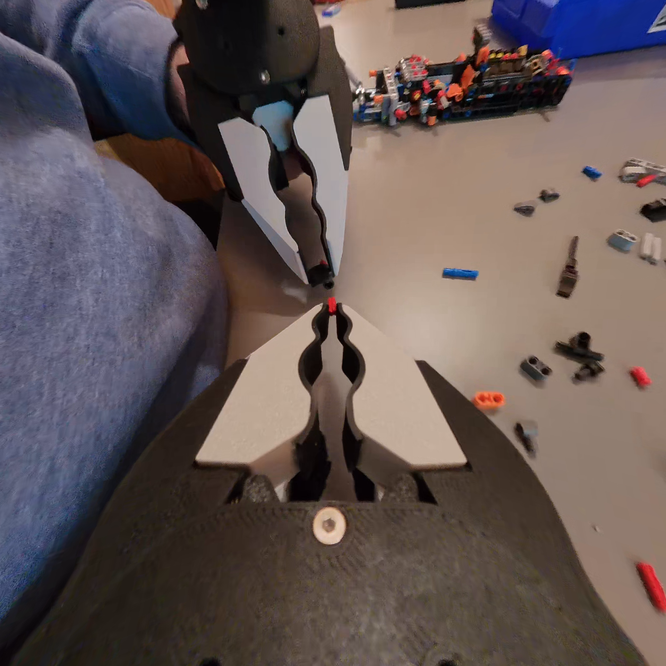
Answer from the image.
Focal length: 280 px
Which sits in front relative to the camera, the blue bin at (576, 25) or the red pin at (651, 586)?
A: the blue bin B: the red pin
B: the red pin

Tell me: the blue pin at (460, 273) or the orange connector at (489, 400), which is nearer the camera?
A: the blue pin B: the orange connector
B: the orange connector

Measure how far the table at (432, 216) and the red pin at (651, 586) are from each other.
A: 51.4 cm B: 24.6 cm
B: 24.6 cm

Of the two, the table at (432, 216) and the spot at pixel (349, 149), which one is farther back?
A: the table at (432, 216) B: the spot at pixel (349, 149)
A: the table at (432, 216)

